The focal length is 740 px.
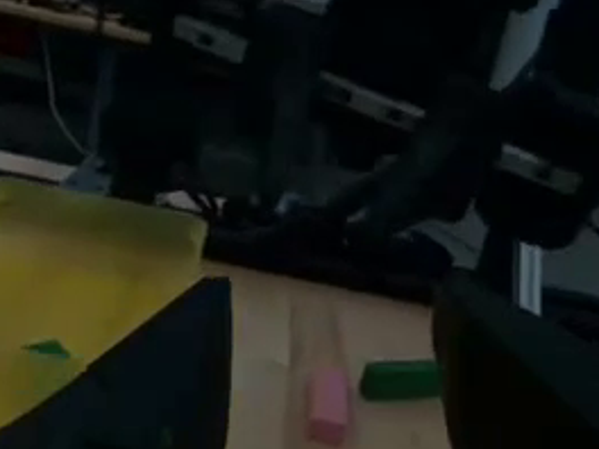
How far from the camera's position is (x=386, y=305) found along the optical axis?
71.3 cm

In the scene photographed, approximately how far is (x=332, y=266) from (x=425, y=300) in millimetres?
98

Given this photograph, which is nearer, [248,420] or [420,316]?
[248,420]

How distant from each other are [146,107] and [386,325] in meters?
0.292

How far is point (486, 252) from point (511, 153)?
474 millimetres

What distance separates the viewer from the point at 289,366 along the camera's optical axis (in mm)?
566

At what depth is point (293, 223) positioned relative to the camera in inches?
28.71

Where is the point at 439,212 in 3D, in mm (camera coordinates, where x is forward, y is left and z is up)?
(267, -50, 5)

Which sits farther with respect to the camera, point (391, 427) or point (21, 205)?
point (21, 205)

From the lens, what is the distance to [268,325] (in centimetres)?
61.7

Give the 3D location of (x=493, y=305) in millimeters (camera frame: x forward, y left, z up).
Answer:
(96, -25, -10)

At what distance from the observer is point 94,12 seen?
281.2 cm

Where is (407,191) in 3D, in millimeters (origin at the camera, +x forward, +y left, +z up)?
(248, -36, 11)

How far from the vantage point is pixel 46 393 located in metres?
0.395

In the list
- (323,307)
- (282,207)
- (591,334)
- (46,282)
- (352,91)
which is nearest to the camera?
(352,91)

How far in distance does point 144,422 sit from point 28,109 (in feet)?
12.776

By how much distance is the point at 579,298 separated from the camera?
0.776 m

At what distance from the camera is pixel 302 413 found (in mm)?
512

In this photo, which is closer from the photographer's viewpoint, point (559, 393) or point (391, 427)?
point (559, 393)

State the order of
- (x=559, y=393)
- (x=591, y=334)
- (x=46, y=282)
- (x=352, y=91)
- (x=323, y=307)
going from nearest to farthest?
(x=559, y=393) → (x=352, y=91) → (x=46, y=282) → (x=323, y=307) → (x=591, y=334)

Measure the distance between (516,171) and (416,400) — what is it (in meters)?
0.324

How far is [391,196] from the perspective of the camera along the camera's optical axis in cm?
24.6

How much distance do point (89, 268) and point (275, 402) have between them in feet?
0.687
